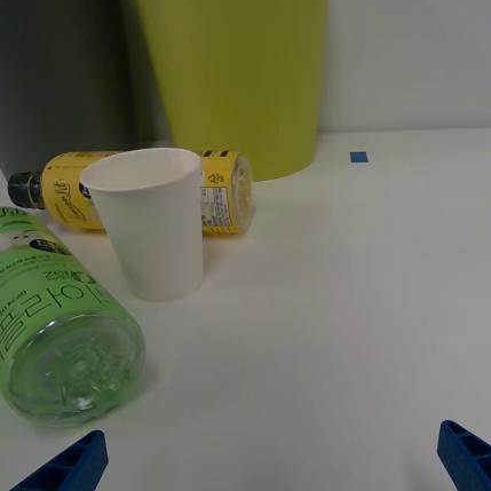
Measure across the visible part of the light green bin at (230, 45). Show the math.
True span ≈ 16.7 cm
Opposite edges: (151, 61), (323, 61)
Span in the image = 323 - 151 = 172 px
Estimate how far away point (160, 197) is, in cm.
24.7
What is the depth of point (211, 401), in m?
0.23
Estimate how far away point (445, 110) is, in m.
0.58
